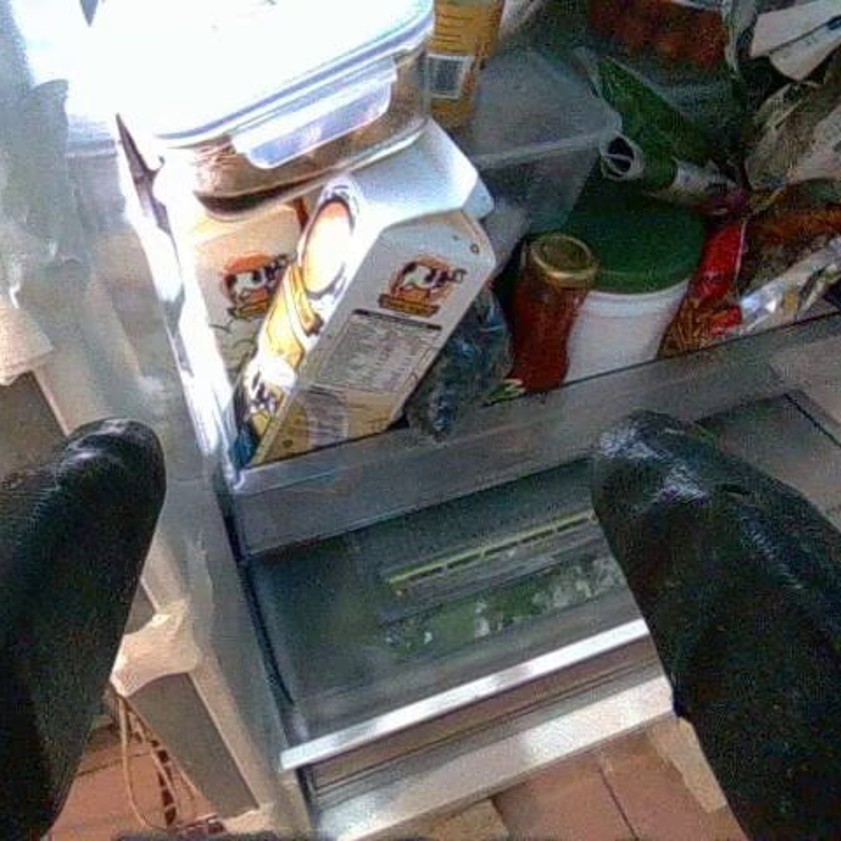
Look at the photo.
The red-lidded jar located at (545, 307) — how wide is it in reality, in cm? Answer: Around 3.6 cm across.
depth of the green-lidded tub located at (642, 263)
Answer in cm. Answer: The depth is 40.7 cm.
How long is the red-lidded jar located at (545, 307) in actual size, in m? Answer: 0.097 m end to end.
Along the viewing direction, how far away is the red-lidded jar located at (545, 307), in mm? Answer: Its depth is about 396 mm.
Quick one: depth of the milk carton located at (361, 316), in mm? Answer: The depth is 340 mm.
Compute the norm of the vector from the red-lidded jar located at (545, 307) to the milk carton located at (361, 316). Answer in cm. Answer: That's roughly 11.9 cm.
